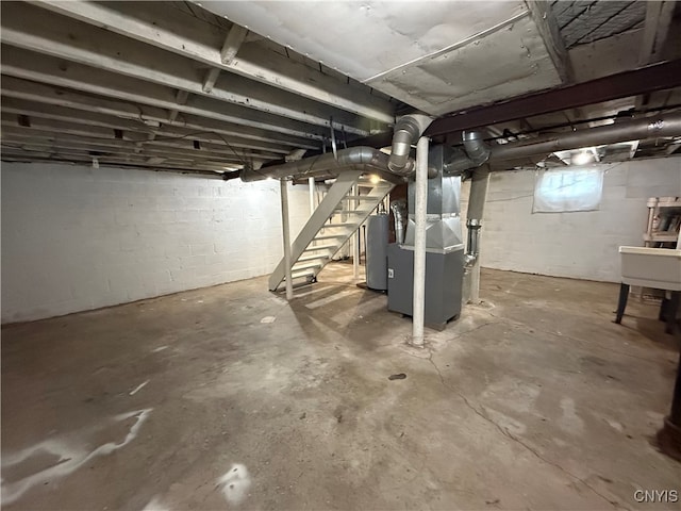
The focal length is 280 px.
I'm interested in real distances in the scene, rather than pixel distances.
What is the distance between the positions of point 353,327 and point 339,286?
1698mm

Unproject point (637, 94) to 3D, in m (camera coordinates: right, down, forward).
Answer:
(1.62, -0.88, 1.53)

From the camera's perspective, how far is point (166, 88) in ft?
6.12

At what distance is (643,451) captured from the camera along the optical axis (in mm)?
1449

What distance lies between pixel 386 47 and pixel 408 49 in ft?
0.34

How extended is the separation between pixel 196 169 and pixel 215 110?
2.79m

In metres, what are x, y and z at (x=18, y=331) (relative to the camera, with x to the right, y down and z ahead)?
(-3.66, 0.86, 3.20)

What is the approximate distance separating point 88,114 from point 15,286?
2.77 m

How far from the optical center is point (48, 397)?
2014mm

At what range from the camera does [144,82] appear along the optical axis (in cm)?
179

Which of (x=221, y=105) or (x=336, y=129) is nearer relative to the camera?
(x=221, y=105)

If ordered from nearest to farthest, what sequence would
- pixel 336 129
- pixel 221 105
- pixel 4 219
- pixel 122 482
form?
pixel 122 482, pixel 221 105, pixel 336 129, pixel 4 219

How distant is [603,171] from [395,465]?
5.68 meters

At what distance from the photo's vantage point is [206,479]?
1361mm

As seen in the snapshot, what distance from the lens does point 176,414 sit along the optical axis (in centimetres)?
182

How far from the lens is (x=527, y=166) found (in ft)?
16.2

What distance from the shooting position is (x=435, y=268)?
9.36 ft

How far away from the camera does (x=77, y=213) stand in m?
3.75

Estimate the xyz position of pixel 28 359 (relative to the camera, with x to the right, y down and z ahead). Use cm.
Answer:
(-285, 95, 256)

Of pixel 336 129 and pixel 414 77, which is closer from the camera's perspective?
pixel 414 77

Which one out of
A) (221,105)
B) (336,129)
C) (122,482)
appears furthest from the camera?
(336,129)

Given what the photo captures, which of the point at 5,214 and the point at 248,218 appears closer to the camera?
the point at 5,214

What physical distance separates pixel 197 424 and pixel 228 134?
2.39m
